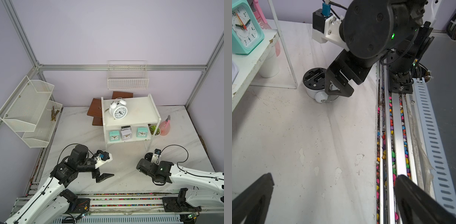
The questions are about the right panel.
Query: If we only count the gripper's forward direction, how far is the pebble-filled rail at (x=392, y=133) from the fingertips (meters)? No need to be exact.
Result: The pebble-filled rail at (x=392, y=133) is 0.21 m ahead.
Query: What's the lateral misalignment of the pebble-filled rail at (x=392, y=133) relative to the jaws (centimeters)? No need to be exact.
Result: Probably 15 cm right.
